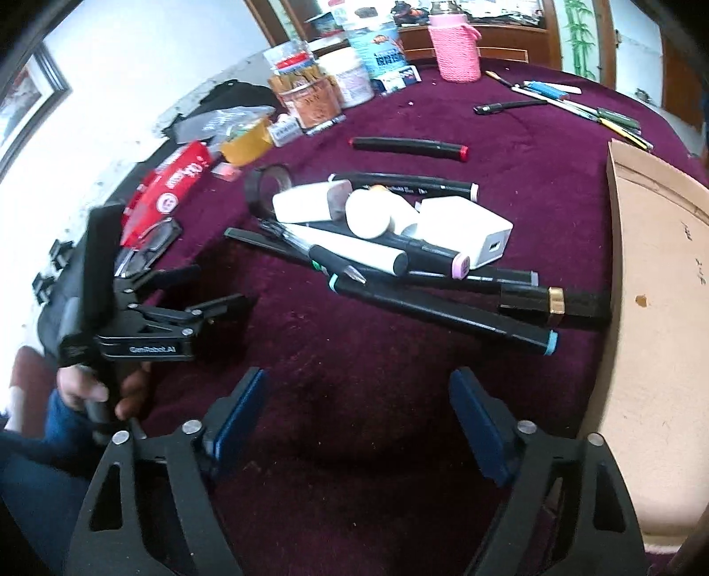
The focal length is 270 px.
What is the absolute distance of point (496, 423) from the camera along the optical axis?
71 mm

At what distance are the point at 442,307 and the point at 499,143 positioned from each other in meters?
0.222

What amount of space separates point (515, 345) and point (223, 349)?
0.682ft

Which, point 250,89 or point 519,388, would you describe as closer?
point 519,388

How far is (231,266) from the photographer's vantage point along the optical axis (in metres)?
0.255

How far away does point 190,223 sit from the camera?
1.188ft

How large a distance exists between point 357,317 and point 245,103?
1.485m

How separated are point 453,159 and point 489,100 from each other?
0.657 feet

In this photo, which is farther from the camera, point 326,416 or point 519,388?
point 326,416

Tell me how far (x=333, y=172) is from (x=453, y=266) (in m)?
0.211

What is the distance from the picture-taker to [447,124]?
0.275 metres

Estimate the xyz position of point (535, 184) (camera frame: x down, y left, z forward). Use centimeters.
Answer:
(-10.1, -15.8, 18.6)

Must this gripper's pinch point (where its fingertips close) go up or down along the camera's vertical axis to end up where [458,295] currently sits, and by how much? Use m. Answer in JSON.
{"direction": "up", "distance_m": 0.039}

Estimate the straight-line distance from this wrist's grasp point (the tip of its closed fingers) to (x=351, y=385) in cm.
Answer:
3.0

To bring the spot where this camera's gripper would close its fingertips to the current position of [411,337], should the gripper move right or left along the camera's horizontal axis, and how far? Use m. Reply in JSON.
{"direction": "right", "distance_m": 0.032}

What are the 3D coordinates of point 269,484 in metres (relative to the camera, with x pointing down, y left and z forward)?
(0.115, 0.054, 0.136)

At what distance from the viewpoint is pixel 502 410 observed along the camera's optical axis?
7.7 cm

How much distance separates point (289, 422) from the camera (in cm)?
15.5

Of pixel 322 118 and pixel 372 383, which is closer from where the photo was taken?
pixel 372 383

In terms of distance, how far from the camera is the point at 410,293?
6.06 inches

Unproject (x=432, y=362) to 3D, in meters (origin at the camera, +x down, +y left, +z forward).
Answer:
(0.035, -0.043, 0.147)

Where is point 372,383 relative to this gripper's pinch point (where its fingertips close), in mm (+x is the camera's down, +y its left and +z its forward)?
(12, -9, 23)

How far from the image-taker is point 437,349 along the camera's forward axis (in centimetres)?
15.0

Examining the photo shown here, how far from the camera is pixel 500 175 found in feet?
0.672

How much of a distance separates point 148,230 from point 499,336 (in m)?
0.511

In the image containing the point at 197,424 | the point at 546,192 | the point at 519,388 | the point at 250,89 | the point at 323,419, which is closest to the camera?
the point at 197,424

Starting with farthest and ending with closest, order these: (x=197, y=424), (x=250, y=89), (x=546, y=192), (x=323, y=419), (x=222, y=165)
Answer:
1. (x=250, y=89)
2. (x=222, y=165)
3. (x=546, y=192)
4. (x=323, y=419)
5. (x=197, y=424)
